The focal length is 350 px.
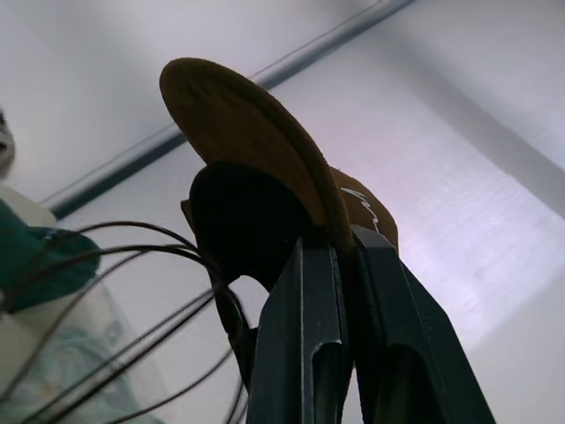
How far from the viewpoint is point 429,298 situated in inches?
2.66

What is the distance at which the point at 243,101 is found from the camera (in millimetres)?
94

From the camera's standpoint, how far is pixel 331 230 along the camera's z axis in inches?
3.24

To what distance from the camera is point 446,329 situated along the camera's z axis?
6.3 centimetres

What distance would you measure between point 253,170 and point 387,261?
6.1 centimetres

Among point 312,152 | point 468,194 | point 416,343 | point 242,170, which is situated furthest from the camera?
point 468,194

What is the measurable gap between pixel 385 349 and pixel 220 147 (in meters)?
0.087

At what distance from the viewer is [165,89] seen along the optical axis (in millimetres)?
119

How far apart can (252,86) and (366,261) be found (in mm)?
52

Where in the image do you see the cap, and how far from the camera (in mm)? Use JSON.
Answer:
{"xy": [255, 142], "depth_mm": 105}

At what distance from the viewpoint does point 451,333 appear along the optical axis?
0.063 meters

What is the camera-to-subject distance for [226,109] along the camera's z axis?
103mm

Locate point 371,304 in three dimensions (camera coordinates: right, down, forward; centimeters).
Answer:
(1.8, 1.7, 6.6)

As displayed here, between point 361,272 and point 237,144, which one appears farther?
point 237,144

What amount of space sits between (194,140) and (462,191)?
68.3 centimetres

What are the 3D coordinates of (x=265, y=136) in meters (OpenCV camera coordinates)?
(-0.004, -0.021, 0.099)

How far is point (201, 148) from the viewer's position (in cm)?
13.1

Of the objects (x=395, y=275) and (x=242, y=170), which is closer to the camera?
(x=395, y=275)
